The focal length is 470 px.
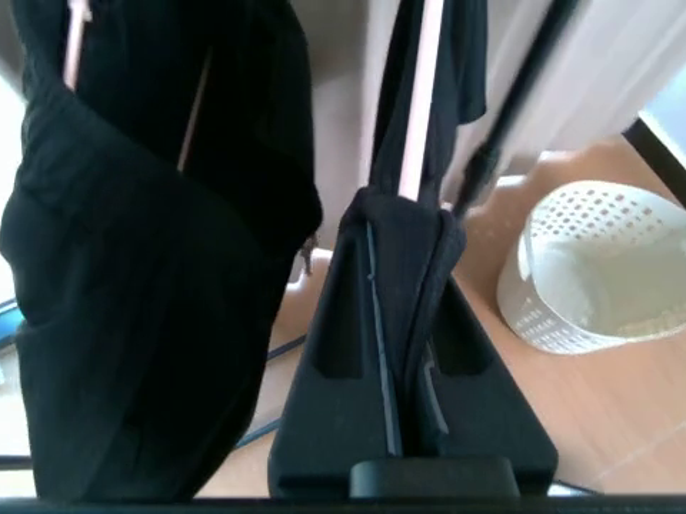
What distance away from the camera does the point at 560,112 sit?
1076 millimetres

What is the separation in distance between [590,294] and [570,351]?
8.94 inches

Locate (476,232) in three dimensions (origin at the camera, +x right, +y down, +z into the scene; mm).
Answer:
(398, -75, 1362)

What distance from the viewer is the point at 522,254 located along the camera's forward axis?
3.356 feet

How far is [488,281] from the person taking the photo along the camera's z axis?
130.0 cm

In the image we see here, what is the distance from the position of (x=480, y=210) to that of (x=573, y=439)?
2.194 feet

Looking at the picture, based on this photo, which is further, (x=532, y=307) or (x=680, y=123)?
(x=680, y=123)

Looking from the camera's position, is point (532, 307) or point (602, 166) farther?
point (602, 166)

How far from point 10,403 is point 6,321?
219 millimetres

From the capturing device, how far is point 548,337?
1077 millimetres

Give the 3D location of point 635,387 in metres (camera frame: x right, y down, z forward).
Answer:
(0.769, 0.344, 1.184)

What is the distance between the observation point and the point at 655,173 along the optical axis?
141.6 centimetres

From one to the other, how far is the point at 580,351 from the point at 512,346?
0.557ft

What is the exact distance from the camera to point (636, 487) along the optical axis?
3.567 feet

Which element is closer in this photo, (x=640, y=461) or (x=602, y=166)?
(x=640, y=461)

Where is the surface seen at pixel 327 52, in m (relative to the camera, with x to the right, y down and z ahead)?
(-0.018, -0.258, 0.577)

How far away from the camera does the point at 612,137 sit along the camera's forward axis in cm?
146.1

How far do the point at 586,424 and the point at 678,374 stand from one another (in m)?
0.298

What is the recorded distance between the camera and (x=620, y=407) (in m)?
1.163

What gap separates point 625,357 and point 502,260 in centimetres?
41.2

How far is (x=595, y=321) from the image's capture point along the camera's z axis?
1239mm
